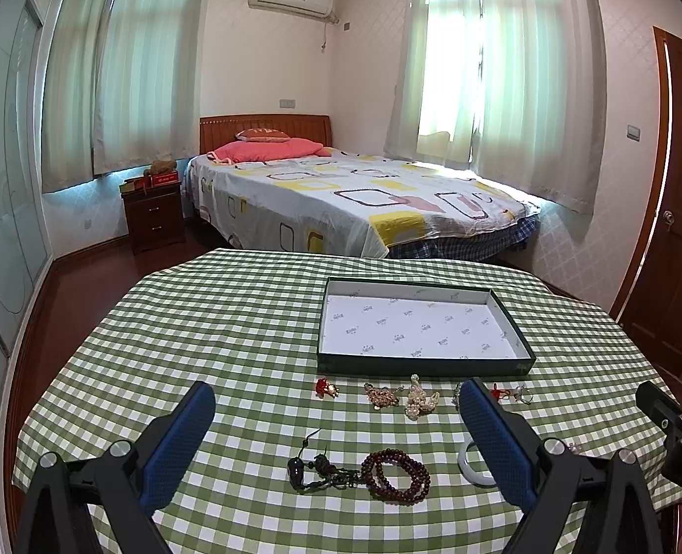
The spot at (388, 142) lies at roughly 2.35 m from the camera.
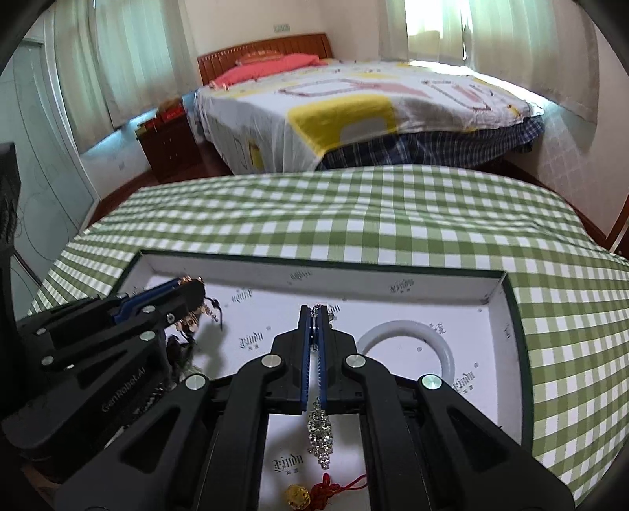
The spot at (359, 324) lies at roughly 0.16 m from the camera.
